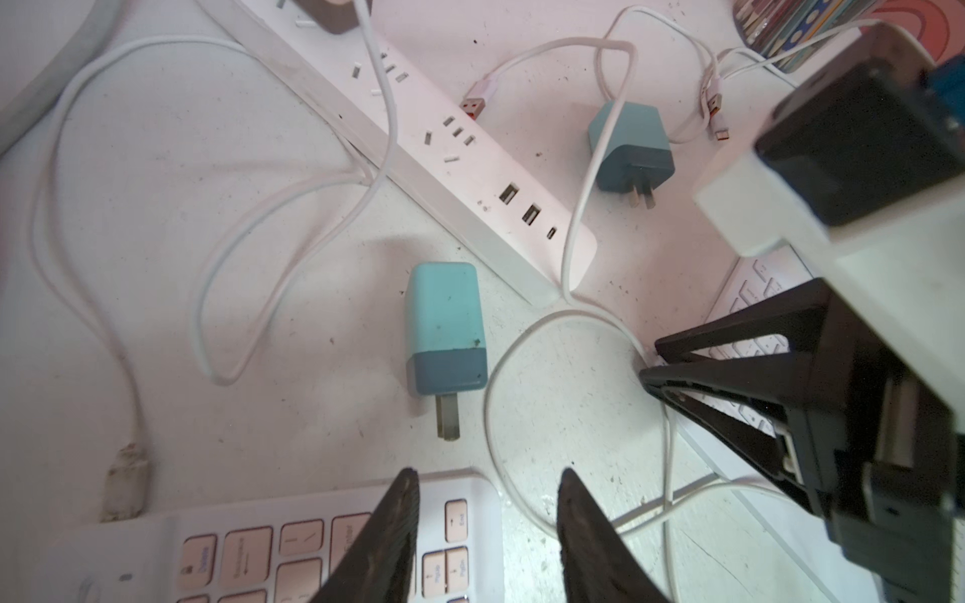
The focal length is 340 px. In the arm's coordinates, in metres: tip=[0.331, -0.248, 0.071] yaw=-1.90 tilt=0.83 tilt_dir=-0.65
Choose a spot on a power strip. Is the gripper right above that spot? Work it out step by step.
Power strip: pixel (454, 168)
Spot straight below the gripper: (441, 460)
Error right in the picture ≈ -0.005 m, after correcting for the viewing angle (in raw pixels, the point is right of the landing spot)
Error up in the picture ≈ 0.119 m
Picture right, in the arm's axes = (cos(yaw), sin(yaw)) = (cos(-1.90), sin(-1.90)) = (-0.323, -0.946)
Picture up, in the arm's axes = (-sin(yaw), cos(yaw)) = (0.946, -0.323)
Move = error right × picture right + error up × picture up = -0.005 × (-0.323, -0.946) + 0.119 × (0.946, -0.323) = (0.114, -0.034) m
Target = tip + move = (0.331, -0.248) + (0.114, -0.034) = (0.445, -0.282) m
Distance to move = √(0.114² + (-0.034)²) = 0.119 m
Lined up (within 0.02 m)? 0.119 ≥ 0.02, so no
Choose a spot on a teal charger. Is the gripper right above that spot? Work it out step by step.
Teal charger: pixel (447, 367)
Spot straight below the gripper: (441, 460)
Error right in the picture ≈ -0.008 m
Error up in the picture ≈ 0.032 m
Picture right, in the arm's axes = (cos(yaw), sin(yaw)) = (cos(-1.90), sin(-1.90)) = (-0.323, -0.946)
Picture up, in the arm's axes = (-sin(yaw), cos(yaw)) = (0.946, -0.323)
Move = error right × picture right + error up × picture up = -0.008 × (-0.323, -0.946) + 0.032 × (0.946, -0.323) = (0.033, -0.003) m
Target = tip + move = (0.331, -0.248) + (0.033, -0.003) = (0.364, -0.251) m
Distance to move = √(0.033² + (-0.003)²) = 0.033 m
Lined up (within 0.02 m)? 0.033 ≥ 0.02, so no
